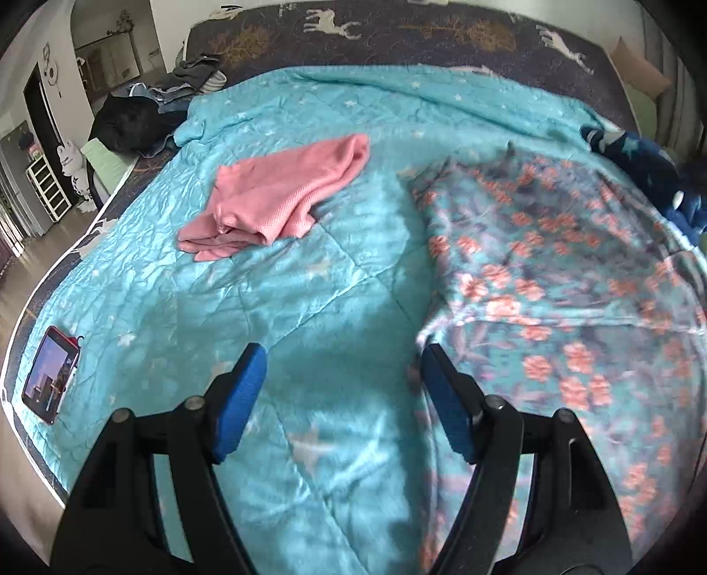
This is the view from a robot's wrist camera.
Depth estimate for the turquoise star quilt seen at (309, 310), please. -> about 17.6 centimeters
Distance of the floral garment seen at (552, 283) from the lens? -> about 14.2 centimeters
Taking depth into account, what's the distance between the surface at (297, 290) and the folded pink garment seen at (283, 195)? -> about 10.4 centimeters
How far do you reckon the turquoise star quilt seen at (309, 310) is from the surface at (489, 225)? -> about 14.7 centimeters
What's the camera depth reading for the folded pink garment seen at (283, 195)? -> about 24.4 centimeters
